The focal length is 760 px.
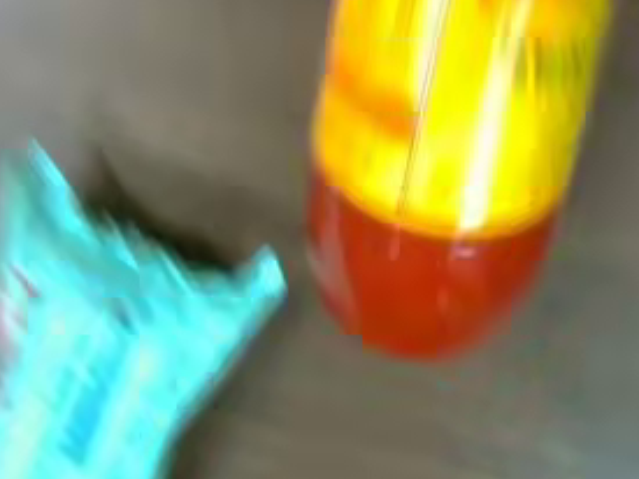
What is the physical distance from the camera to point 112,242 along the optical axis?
8.18 inches

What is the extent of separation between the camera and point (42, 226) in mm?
203

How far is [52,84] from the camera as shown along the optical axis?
0.225 meters

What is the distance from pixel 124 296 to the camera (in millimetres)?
202

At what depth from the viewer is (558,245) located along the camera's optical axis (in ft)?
0.743

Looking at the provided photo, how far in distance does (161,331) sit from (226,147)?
0.057m

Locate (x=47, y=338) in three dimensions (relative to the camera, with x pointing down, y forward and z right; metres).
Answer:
(0.026, 0.206, -0.069)

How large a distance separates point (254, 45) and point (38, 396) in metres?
0.113

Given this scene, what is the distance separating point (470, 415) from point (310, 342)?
0.194ft

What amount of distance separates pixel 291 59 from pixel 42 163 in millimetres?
71

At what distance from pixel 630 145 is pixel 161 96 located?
0.136 metres

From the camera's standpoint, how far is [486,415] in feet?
0.804

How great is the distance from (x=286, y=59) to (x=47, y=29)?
0.064m

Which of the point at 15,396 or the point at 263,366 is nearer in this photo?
the point at 15,396

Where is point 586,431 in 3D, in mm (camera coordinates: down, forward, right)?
(65, 244, 91)

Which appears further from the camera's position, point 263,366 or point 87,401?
point 263,366

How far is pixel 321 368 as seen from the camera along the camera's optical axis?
0.244 metres

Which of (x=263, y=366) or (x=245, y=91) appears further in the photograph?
(x=263, y=366)

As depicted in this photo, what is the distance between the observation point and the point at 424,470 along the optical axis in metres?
0.253

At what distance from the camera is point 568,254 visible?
0.227 metres

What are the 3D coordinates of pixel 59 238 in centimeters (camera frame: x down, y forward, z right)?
(0.0, 20.3, -6.5)
